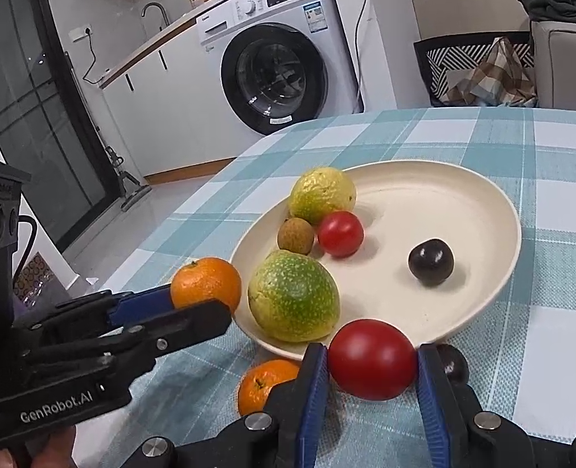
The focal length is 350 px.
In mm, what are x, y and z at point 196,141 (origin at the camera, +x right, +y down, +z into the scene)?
(-533, -519, 1883)

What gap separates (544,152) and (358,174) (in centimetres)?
19.2

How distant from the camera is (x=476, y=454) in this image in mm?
57

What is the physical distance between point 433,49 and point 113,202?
220.6 cm

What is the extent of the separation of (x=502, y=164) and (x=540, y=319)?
185mm

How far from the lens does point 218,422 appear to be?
17.8cm

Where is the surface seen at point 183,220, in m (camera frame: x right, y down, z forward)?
(-0.133, -0.019, 0.430)

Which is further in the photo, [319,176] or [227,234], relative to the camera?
[227,234]

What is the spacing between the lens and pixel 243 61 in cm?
130.5

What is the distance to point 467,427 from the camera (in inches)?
2.52

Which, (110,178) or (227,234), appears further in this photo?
(110,178)

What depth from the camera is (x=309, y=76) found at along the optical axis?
116.7 centimetres

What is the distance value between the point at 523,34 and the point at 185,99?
5.400 feet

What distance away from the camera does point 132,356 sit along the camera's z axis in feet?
0.414

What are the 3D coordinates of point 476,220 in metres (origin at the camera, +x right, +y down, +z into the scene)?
(0.128, -0.011, 0.216)

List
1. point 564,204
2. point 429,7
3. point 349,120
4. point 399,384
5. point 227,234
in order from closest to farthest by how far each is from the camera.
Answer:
1. point 399,384
2. point 564,204
3. point 227,234
4. point 349,120
5. point 429,7

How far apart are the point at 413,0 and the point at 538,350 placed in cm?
167.7

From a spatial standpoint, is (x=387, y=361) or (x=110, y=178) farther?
(x=110, y=178)

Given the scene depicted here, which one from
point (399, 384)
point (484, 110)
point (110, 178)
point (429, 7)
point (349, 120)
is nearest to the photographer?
point (399, 384)

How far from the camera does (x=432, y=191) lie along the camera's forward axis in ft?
0.855

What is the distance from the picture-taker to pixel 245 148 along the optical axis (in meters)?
1.719

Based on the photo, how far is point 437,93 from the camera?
1.461 meters

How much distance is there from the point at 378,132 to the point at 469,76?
122.5 centimetres
